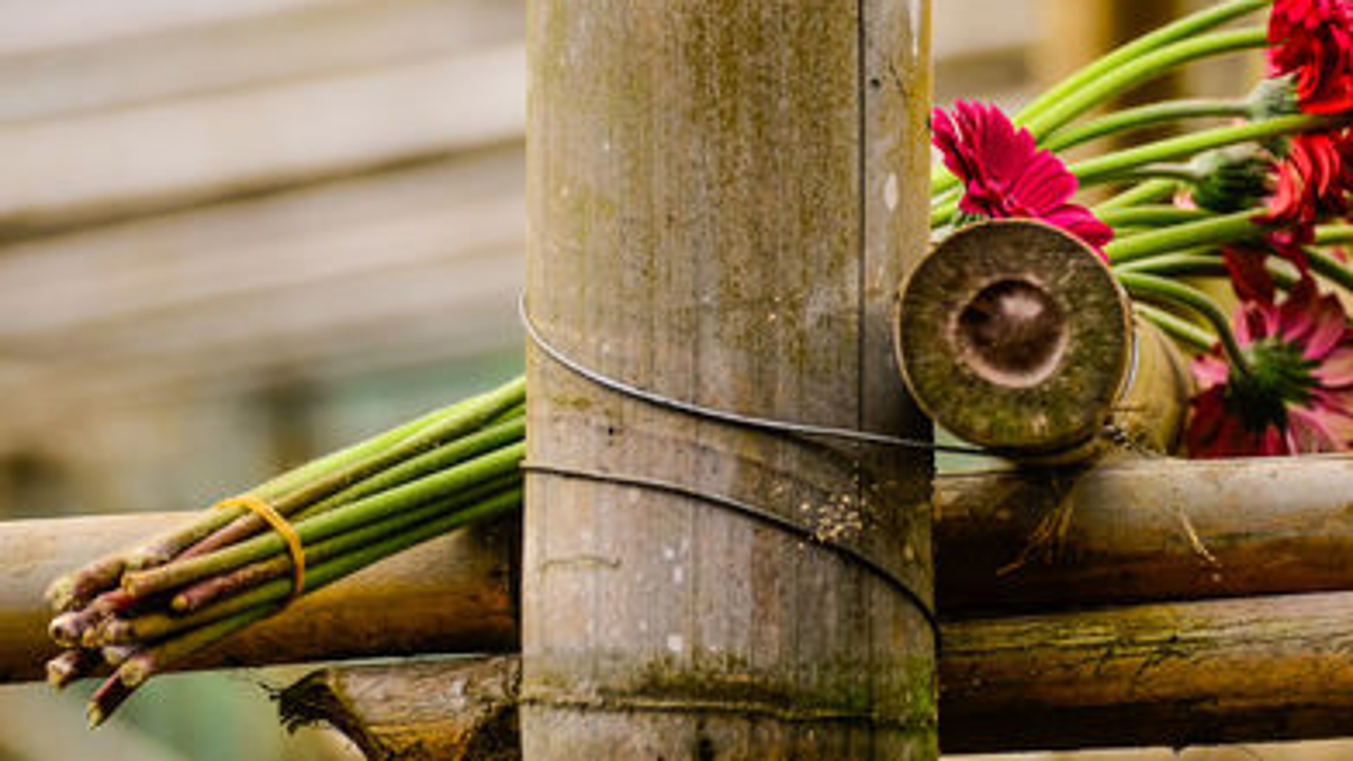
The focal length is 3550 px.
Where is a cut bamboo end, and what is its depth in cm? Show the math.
Location: (1036, 347)
Edge pixels: (908, 281), (1181, 423)
Apparent size = √((1181 − 908)² + (423 − 281)²) = 308 px
Real size ≈ 10.1 cm
Depth = focal length × real size / apparent size = 3550 × 10.1 / 308 = 116.4 cm
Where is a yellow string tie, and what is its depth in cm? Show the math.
Location: (282, 530)
Edge pixels: (247, 496), (306, 582)
Apparent size = √((306 − 247)² + (582 − 496)²) = 104 px
Real size ≈ 3.7 cm
Depth = focal length × real size / apparent size = 3550 × 3.7 / 104 = 126.3 cm
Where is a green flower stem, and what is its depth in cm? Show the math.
Location: (313, 582)
Edge pixels: (122, 669), (520, 489)
Apparent size = √((520 − 122)² + (669 − 489)²) = 437 px
Real size ≈ 15.1 cm
Depth = focal length × real size / apparent size = 3550 × 15.1 / 437 = 122.7 cm
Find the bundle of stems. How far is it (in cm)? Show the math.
Location: (261, 555)
Edge pixels: (50, 662), (520, 427)
Apparent size = √((520 − 50)² + (662 − 427)²) = 525 px
Real size ≈ 18.5 cm
Depth = focal length × real size / apparent size = 3550 × 18.5 / 525 = 125.1 cm
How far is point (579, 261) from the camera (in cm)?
120.5
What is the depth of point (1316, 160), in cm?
131.3
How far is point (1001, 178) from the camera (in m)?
1.26
